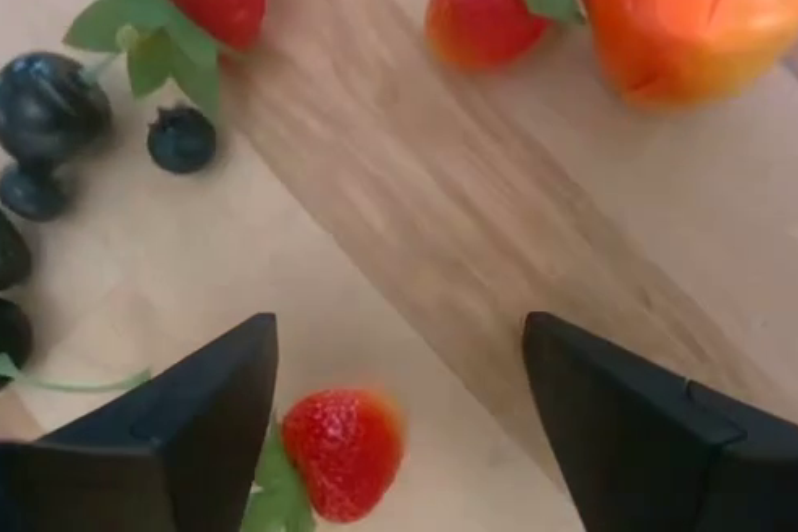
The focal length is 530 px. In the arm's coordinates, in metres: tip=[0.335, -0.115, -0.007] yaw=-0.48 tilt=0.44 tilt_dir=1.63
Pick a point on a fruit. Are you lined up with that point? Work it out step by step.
Fruit: at (343, 425)
Going straight down, the gripper lands at: (413, 333)
Gap right in the picture ≈ -0.012 m
Gap up in the picture ≈ -0.016 m
Picture right, in the arm's axes = (cos(yaw), sin(yaw)) = (cos(-0.48), sin(-0.48)) = (0.887, -0.462)
Picture up, in the arm's axes = (-sin(yaw), cos(yaw)) = (0.462, 0.887)
Move = gap right × picture right + gap up × picture up = -0.012 × (0.887, -0.462) + (-0.016) × (0.462, 0.887) = (-0.018, -0.009) m
New position = tip + move = (0.335, -0.115) + (-0.018, -0.009) = (0.317, -0.124) m
Distance to move = √((-0.018)² + (-0.009)²) = 0.02012 m
Lined up (within 0.02 m)? 0.02012 ≥ 0.02, so no
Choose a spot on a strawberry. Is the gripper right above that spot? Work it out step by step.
Strawberry: at (482, 26)
Going straight down, the gripper lands at: (413, 333)
Gap right in the picture ≈ 0.016 m
Gap up in the picture ≈ 0.060 m
Picture right, in the arm's axes = (cos(yaw), sin(yaw)) = (cos(-0.48), sin(-0.48)) = (0.887, -0.462)
Picture up, in the arm's axes = (-sin(yaw), cos(yaw)) = (0.462, 0.887)
Move = gap right × picture right + gap up × picture up = 0.016 × (0.887, -0.462) + 0.060 × (0.462, 0.887) = (0.042, 0.046) m
New position = tip + move = (0.335, -0.115) + (0.042, 0.046) = (0.377, -0.069) m
Distance to move = √(0.042² + 0.046²) = 0.062 m
Lined up (within 0.02 m)? 0.062 ≥ 0.02, so no
